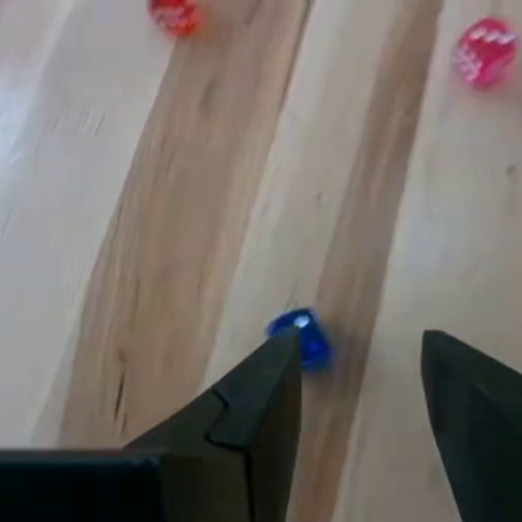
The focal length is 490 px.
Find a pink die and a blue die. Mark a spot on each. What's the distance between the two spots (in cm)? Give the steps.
Pink die: at (485, 53), depth: about 14.7 cm
Blue die: at (315, 345), depth: about 13.5 cm
Difference in the image plane: about 10.1 cm
Depth difference = 14.7 - 13.5 = 1.2 cm
Straight-line distance = sqrt(difference in the image plane^2 + depth difference^2) = sqrt(10.1^2 + 1.2^2) = 10.2 cm
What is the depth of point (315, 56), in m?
0.165
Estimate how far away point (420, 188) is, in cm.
15.0
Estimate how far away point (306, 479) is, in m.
0.132
